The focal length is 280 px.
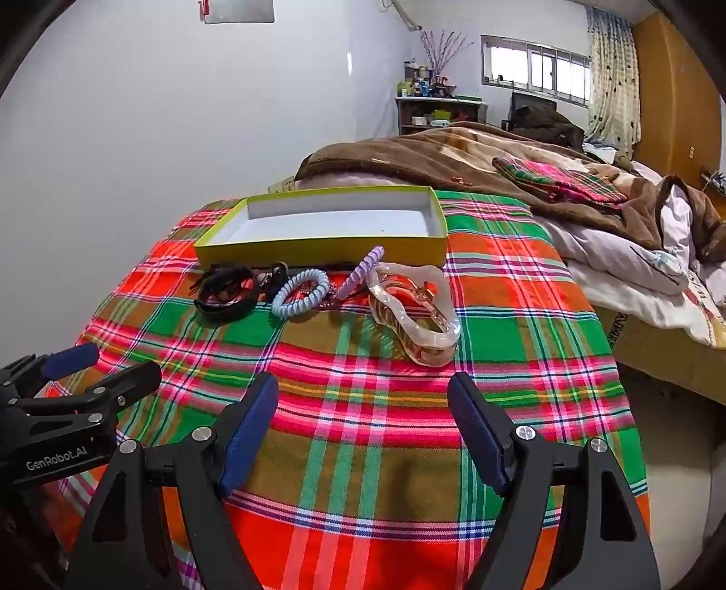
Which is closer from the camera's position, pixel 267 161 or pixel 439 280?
pixel 439 280

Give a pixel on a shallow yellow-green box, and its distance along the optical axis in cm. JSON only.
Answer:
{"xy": [318, 252], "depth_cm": 26.6}

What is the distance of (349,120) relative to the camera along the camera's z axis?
1517mm

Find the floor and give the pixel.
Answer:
[672, 436]

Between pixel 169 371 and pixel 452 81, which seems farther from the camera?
pixel 452 81

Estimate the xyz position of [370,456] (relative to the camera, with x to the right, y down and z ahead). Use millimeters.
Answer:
(5, 83, 137)

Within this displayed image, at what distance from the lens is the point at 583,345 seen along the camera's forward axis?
0.564 ft

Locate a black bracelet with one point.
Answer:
(227, 288)

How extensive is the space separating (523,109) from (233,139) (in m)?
2.103

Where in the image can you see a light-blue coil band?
(302,293)

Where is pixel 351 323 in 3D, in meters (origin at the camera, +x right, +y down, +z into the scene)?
(-0.007, 0.015, 0.217)

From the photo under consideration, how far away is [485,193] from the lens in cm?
48.5

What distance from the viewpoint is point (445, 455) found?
0.132m

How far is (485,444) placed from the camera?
0.074m

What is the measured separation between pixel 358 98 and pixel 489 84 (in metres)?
1.329

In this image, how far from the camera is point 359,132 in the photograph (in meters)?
1.649

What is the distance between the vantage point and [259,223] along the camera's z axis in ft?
1.256

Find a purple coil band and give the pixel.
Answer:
(363,270)

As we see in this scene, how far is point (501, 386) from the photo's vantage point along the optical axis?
0.533ft

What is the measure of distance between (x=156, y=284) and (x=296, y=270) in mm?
197

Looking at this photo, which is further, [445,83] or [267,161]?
[445,83]

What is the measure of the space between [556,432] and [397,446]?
101 mm
